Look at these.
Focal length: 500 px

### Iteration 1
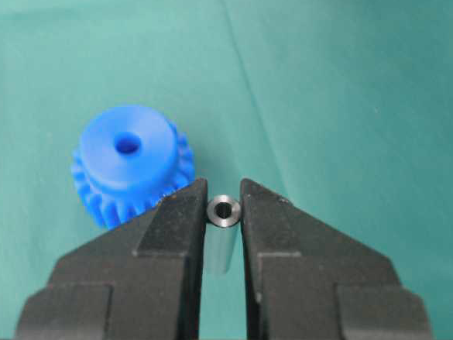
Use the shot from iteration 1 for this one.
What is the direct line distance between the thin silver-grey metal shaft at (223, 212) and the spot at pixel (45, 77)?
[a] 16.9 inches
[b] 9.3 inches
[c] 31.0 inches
[b] 9.3 inches
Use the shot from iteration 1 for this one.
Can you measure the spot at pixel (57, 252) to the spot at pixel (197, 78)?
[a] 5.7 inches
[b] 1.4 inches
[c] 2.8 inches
[a] 5.7 inches

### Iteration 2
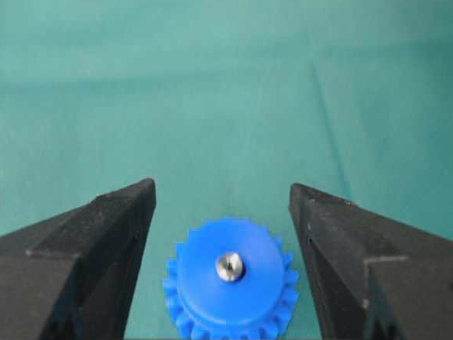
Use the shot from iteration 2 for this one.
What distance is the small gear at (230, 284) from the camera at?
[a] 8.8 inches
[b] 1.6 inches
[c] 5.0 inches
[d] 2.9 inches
[a] 8.8 inches
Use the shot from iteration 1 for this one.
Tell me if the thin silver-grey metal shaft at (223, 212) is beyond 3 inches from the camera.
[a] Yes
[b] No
[a] Yes
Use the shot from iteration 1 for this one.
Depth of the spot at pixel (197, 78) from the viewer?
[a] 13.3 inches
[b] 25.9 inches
[a] 13.3 inches
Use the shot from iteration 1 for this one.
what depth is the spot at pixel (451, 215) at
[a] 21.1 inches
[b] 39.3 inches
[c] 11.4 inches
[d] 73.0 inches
[c] 11.4 inches
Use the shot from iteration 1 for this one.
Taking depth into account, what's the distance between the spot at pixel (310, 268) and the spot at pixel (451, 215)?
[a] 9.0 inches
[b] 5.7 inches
[a] 9.0 inches
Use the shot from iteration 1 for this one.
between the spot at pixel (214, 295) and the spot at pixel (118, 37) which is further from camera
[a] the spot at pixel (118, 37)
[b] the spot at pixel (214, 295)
[a] the spot at pixel (118, 37)
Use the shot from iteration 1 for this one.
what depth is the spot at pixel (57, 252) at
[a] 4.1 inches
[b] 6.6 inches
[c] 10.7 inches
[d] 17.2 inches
[c] 10.7 inches
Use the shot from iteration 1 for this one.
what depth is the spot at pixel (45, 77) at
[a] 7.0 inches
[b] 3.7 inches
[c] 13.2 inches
[c] 13.2 inches
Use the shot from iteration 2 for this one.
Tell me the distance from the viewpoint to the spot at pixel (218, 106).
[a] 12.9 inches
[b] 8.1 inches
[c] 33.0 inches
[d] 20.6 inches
[a] 12.9 inches
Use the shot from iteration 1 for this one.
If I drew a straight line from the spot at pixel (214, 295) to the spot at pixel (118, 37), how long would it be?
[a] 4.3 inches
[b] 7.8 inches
[b] 7.8 inches
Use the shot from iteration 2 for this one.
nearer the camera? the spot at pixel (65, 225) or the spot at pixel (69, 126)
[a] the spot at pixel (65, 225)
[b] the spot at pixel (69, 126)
[a] the spot at pixel (65, 225)
